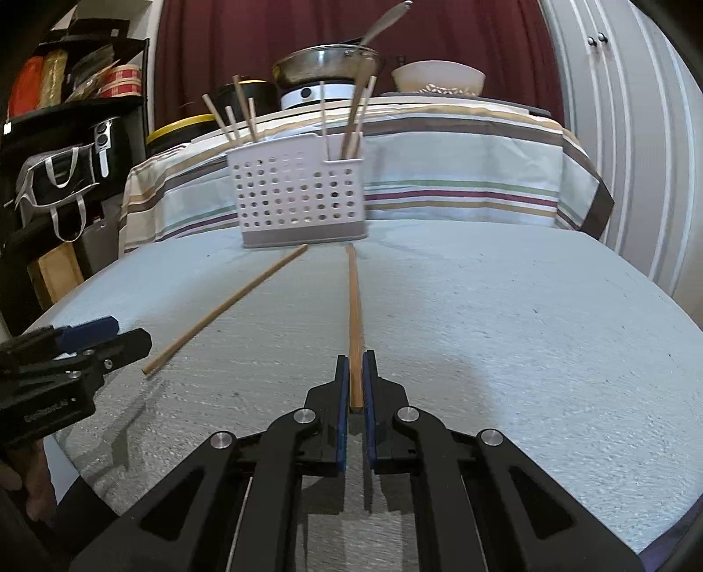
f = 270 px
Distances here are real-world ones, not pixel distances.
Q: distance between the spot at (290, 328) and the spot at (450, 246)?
Approximately 20.9 centimeters
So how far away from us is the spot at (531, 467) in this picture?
Approximately 4.7 centimeters
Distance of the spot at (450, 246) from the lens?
Approximately 29.6 centimeters
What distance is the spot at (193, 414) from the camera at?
Approximately 11.9 centimeters
